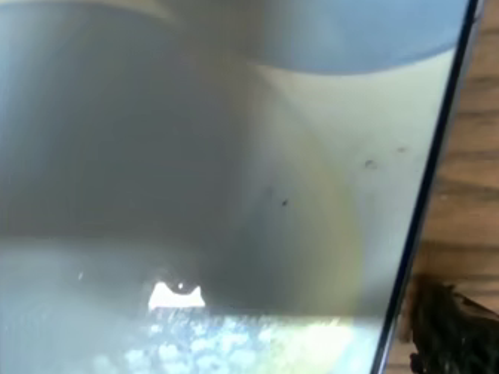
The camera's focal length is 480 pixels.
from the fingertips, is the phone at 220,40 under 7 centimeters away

yes

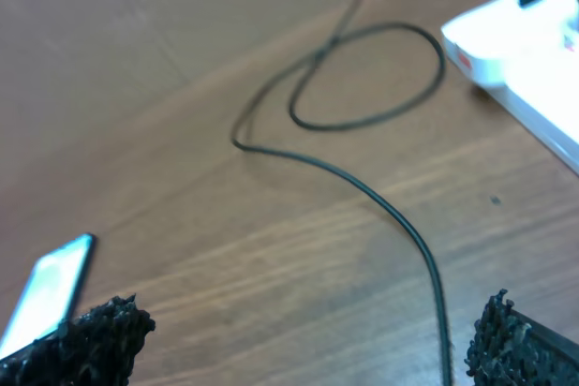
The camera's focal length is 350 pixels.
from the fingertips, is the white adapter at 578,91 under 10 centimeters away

no

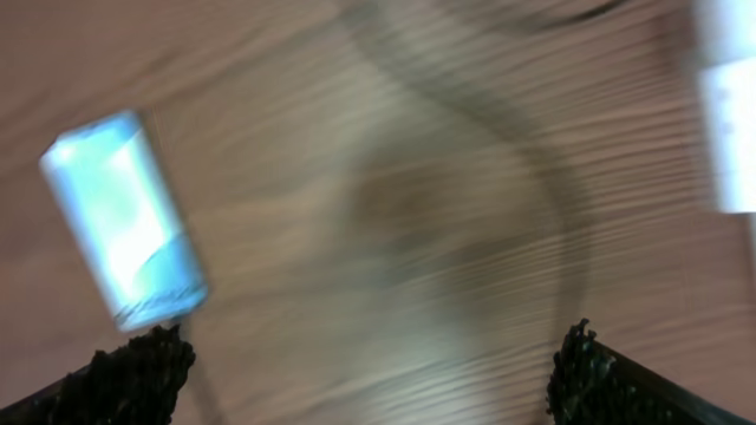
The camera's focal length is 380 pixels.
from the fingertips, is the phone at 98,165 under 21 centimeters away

no

